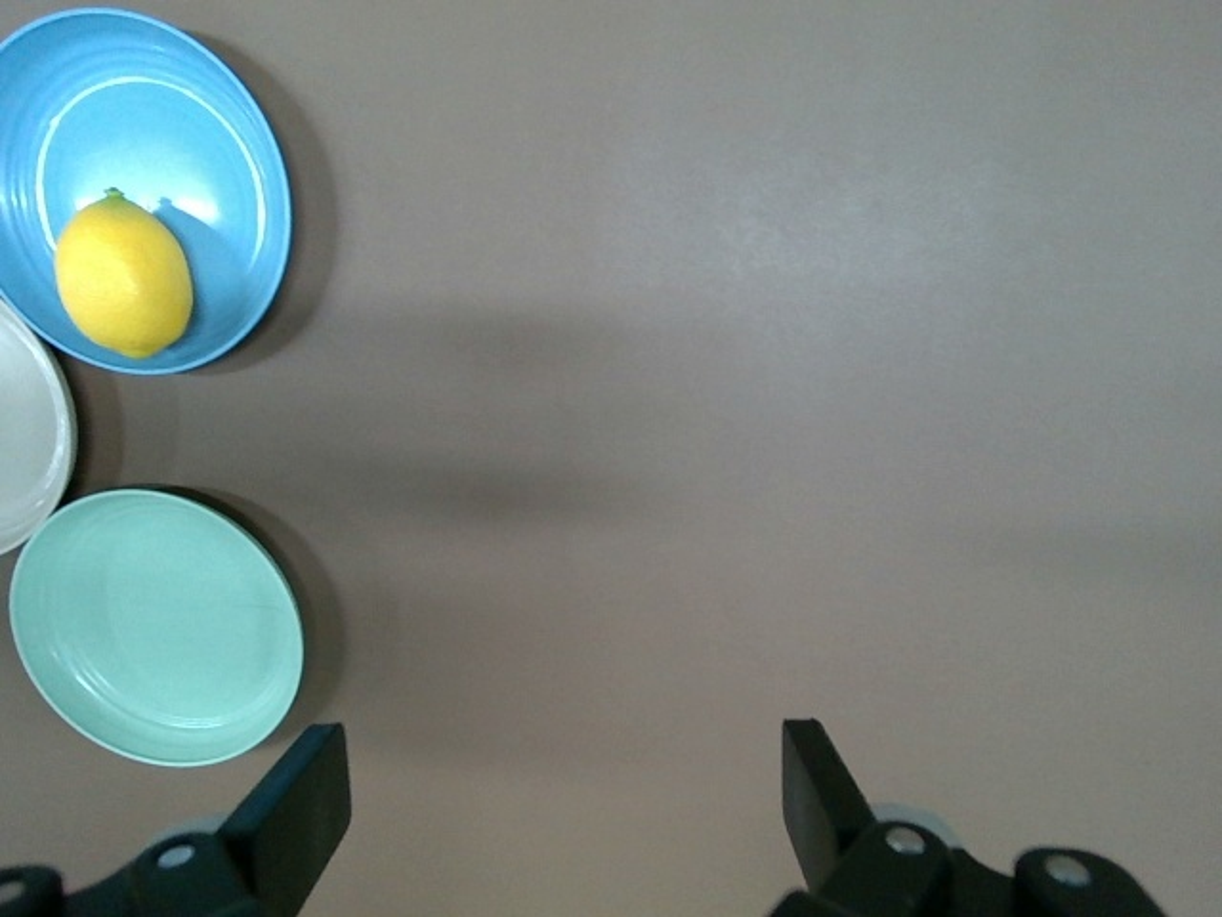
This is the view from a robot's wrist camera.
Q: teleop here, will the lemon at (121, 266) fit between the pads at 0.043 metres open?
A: no
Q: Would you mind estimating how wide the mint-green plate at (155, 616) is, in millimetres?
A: 199
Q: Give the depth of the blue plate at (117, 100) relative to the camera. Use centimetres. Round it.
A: 42
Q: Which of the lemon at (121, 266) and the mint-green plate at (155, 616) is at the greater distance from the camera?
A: mint-green plate
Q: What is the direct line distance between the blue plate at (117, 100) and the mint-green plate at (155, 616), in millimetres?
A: 326
